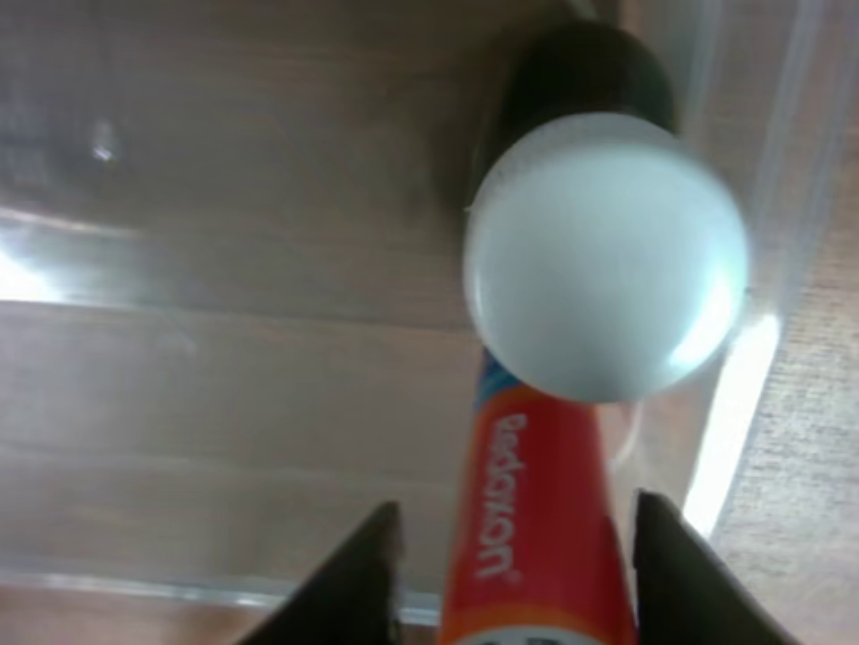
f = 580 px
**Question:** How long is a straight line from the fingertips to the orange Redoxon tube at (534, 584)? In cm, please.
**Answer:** Approximately 2.5 centimetres.

